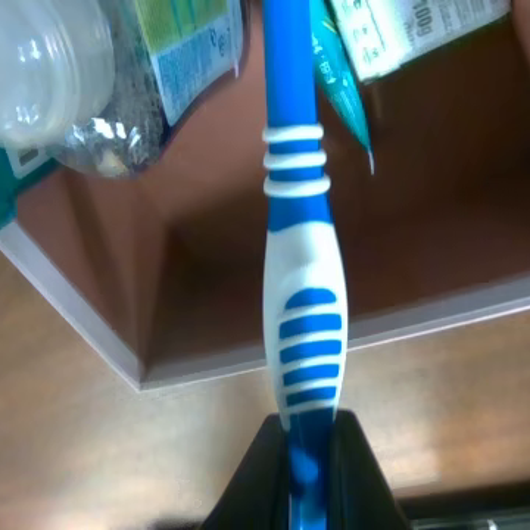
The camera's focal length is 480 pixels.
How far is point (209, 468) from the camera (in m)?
0.432
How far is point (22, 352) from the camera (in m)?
0.379
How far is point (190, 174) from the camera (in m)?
0.250
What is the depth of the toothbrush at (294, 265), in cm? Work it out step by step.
True span: about 1.2 cm
Edge pixels: (265, 265), (342, 265)
Span in the image = 342 - 265 = 77 px
Depth = focal length * true span / span in the image = 480 * 1.2 / 77 = 7.5 cm
